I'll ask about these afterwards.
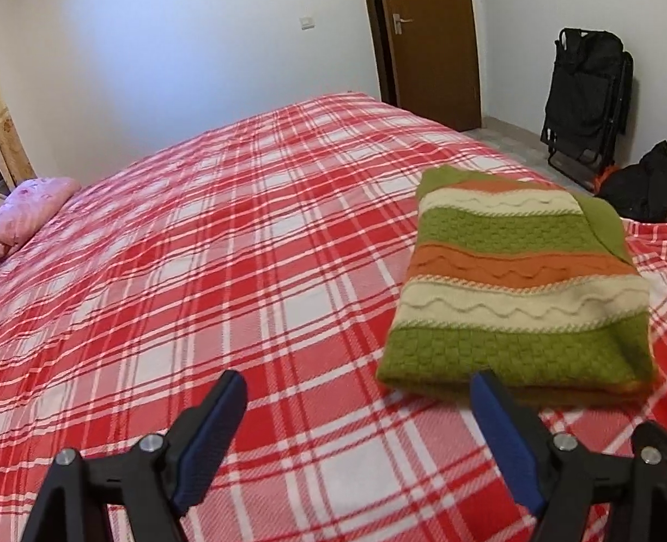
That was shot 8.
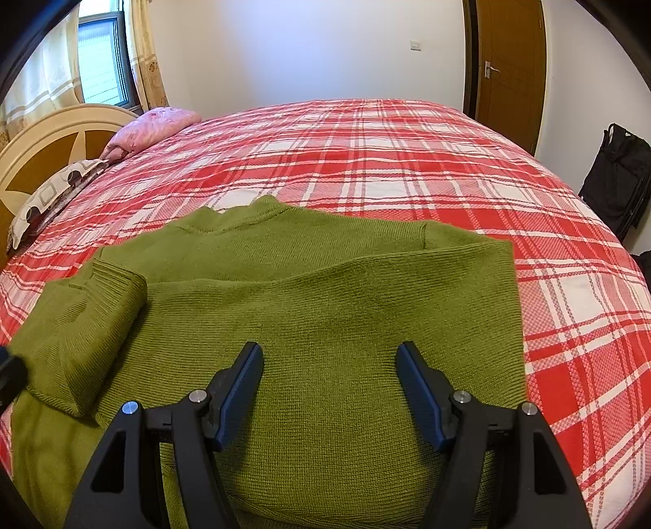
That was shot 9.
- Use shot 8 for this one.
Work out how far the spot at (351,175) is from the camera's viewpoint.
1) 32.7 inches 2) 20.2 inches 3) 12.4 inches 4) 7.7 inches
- 2
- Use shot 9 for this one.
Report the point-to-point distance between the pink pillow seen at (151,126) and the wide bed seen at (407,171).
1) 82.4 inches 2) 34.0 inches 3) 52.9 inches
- 3
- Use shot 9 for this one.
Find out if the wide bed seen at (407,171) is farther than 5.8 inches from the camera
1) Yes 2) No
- 1
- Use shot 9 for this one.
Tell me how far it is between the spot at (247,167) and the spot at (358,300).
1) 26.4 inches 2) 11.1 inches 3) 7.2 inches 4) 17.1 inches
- 2
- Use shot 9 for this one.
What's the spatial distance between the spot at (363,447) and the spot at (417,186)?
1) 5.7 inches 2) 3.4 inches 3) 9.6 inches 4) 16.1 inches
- 3
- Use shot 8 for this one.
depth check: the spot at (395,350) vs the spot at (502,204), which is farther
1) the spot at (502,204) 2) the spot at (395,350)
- 1
